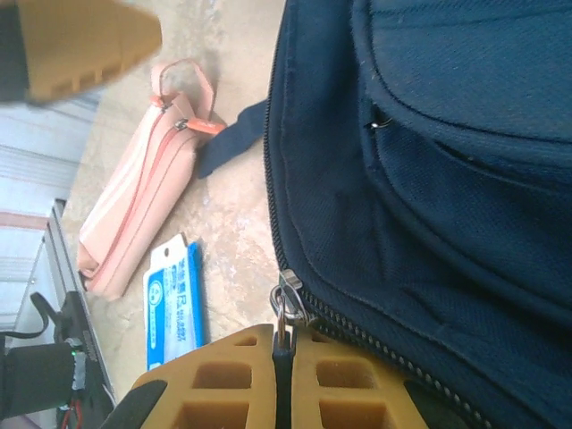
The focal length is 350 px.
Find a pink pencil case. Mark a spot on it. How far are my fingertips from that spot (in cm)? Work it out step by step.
Where the fingertips would meet: pixel (291, 346), depth ≈ 9.4 cm
Pink pencil case: pixel (149, 179), depth ≈ 27.8 cm
Forward = object depth - fingertip depth = 27.8 - 9.4 = 18.4 cm
Right of the fingertips ≈ -11.1 cm
Down from the fingertips ≈ -6.3 cm
Distance = √(forward² + right² + down²) = √(18.4² + (-11.1)² + (-6.3)²) = 22.4 cm
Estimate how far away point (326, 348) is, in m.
0.076
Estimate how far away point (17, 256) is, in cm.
57.1
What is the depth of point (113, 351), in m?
0.333
